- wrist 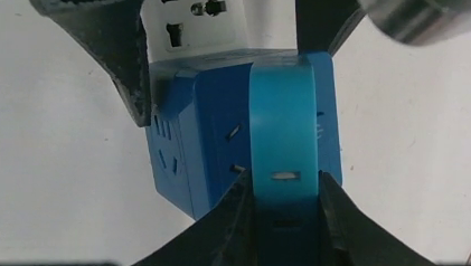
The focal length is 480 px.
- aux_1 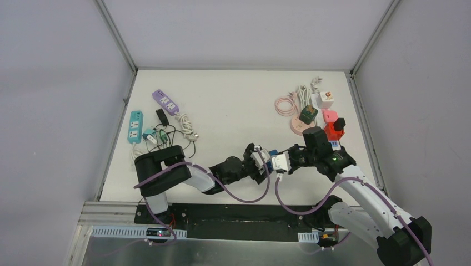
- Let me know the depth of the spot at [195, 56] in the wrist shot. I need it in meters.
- Depth: 0.208 metres.
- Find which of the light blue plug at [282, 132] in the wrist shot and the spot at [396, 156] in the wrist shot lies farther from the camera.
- The spot at [396, 156] in the wrist shot is further away.
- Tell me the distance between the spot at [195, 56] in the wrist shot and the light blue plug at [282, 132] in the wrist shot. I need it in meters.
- Approximately 0.099 metres.
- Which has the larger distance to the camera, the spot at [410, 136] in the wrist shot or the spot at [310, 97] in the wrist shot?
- the spot at [410, 136] in the wrist shot
